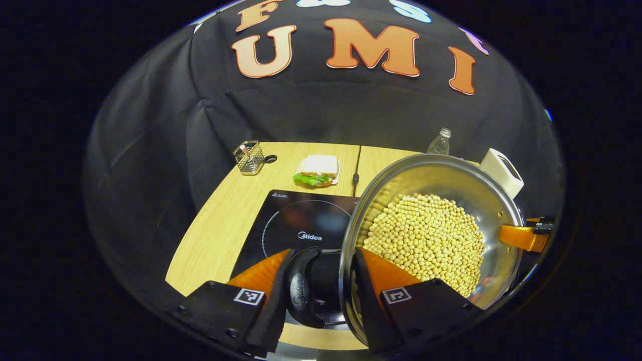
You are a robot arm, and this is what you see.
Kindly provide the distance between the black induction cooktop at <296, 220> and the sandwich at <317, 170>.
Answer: 0.176 meters
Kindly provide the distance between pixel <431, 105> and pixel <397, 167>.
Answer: 0.581 meters
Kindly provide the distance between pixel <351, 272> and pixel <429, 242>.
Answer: 0.121 meters
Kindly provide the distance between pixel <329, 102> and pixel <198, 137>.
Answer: 0.626 meters
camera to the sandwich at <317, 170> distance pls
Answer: 0.417 meters
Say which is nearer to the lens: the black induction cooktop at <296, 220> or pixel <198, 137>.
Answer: the black induction cooktop at <296, 220>
